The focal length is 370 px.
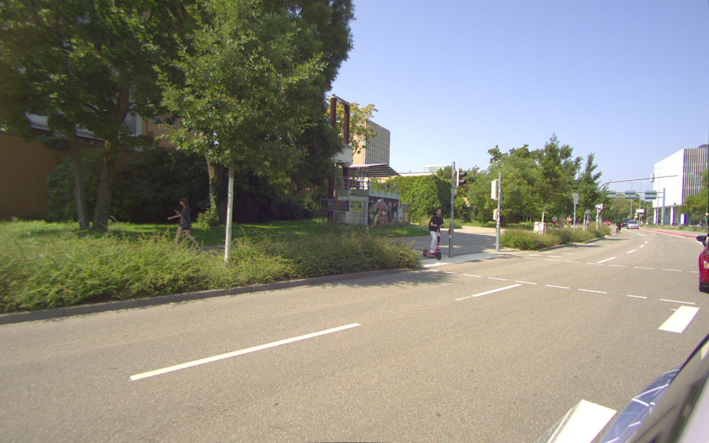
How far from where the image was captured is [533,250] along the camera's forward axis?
16.9 metres

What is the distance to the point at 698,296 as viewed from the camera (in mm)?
7277

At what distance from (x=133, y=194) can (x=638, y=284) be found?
24014mm

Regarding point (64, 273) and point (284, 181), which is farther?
point (284, 181)

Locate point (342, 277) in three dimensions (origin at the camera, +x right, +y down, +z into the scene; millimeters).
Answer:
(-182, 1406, 8941)

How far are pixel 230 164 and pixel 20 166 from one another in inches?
754

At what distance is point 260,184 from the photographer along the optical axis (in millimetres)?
25481

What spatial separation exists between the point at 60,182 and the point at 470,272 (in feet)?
72.0

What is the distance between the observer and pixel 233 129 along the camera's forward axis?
25.1 feet

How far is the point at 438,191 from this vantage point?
45.0 metres

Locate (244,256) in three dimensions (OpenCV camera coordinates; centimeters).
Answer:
(-230, 81, 804)

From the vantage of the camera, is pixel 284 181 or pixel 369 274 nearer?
pixel 369 274

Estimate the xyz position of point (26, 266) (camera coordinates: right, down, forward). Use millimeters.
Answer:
(-5058, 740, 5726)

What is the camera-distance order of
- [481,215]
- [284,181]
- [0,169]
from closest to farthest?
[284,181] → [0,169] → [481,215]

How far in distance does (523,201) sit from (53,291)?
47.4m

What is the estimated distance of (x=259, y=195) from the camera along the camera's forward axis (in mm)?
25522

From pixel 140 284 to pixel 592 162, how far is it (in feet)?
109

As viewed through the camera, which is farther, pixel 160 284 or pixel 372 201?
pixel 372 201

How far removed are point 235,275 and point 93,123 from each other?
8043mm

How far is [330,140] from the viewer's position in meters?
17.6

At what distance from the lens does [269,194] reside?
85.0ft

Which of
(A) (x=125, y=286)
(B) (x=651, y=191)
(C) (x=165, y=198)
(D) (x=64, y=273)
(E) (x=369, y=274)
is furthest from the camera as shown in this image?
(B) (x=651, y=191)

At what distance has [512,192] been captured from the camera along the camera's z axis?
3797 centimetres
